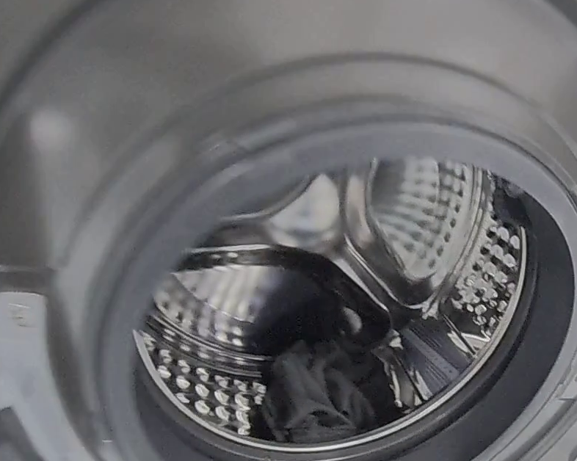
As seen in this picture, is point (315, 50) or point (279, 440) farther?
point (279, 440)

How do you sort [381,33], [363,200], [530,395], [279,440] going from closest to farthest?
[381,33], [530,395], [279,440], [363,200]

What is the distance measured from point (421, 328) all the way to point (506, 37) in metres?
0.45

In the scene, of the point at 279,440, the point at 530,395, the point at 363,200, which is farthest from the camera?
the point at 363,200

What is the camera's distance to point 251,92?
13.7 centimetres

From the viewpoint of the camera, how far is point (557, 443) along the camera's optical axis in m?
0.27

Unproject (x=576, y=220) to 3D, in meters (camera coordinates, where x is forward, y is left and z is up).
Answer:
(0.172, -0.158, 0.009)

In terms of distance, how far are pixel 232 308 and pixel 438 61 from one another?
1.377 ft

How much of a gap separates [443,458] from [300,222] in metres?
0.30

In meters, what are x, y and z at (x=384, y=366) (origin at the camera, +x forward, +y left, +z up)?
(0.461, -0.114, -0.174)

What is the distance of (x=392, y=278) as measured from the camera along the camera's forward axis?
1.723ft

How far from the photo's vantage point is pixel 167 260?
15.2cm

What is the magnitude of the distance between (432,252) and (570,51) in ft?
1.38

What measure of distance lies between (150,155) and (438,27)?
11.4 centimetres

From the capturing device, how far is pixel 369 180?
1.486ft

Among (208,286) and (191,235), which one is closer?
(191,235)

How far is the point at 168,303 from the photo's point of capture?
1.611 feet

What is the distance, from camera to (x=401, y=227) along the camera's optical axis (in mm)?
496

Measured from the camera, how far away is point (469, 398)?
0.30m

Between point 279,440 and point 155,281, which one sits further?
point 279,440

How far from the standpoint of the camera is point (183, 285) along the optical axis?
491mm

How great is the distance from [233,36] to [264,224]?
0.34 m

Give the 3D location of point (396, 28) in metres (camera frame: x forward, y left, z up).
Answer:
(0.131, -0.034, 0.075)
